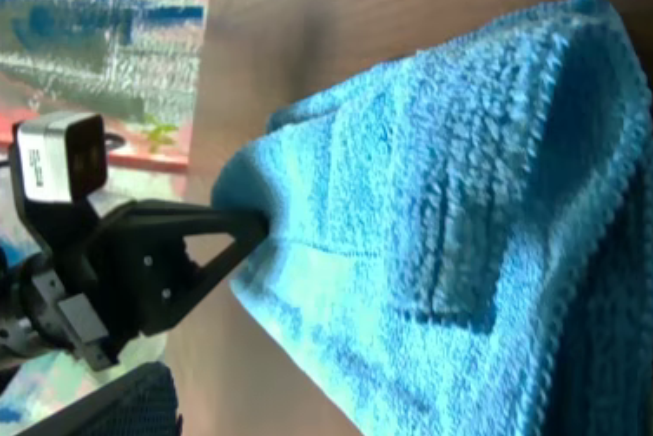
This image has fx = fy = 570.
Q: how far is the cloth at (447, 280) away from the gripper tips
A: Around 24 millimetres, I'd say.
